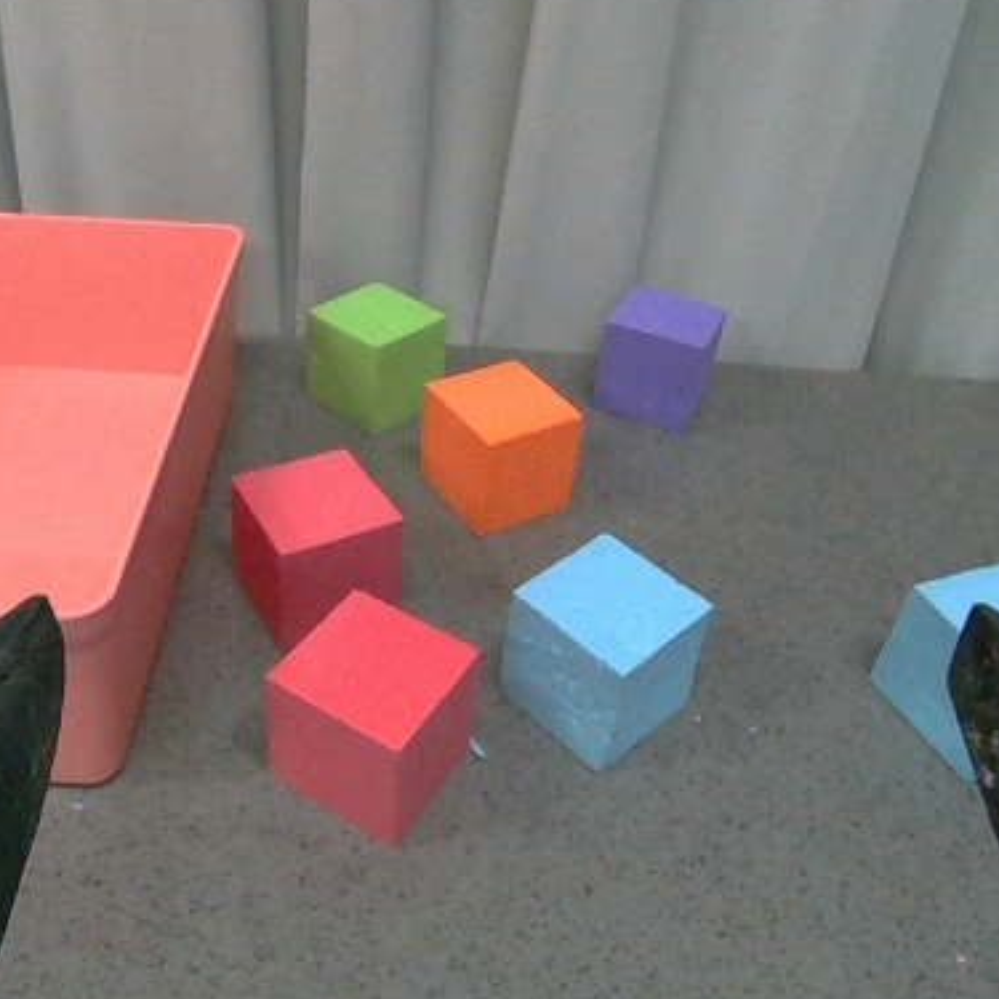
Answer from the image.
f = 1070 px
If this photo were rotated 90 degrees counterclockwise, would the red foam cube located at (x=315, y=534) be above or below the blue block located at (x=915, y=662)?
Below.
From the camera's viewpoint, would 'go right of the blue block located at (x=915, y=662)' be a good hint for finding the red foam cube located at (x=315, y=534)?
No.
